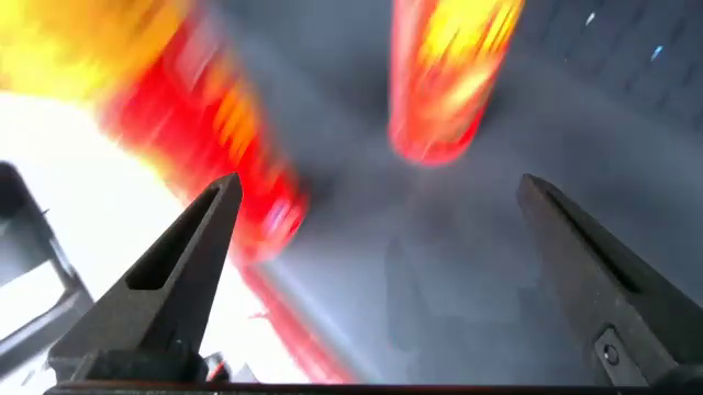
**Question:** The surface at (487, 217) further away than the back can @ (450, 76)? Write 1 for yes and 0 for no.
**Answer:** 1

